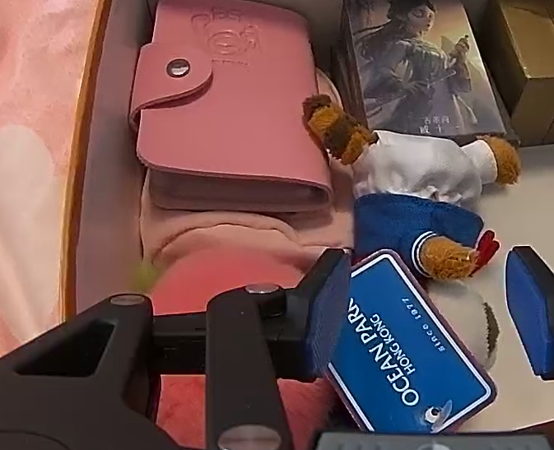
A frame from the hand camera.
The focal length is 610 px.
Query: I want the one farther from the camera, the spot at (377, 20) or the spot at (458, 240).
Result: the spot at (377, 20)
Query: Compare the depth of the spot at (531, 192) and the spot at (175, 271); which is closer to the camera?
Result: the spot at (175, 271)
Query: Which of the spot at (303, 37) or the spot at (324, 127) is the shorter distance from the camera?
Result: the spot at (324, 127)
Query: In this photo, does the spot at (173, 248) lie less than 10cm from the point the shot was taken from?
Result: no
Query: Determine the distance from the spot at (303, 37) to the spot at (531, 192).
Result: 13.5cm
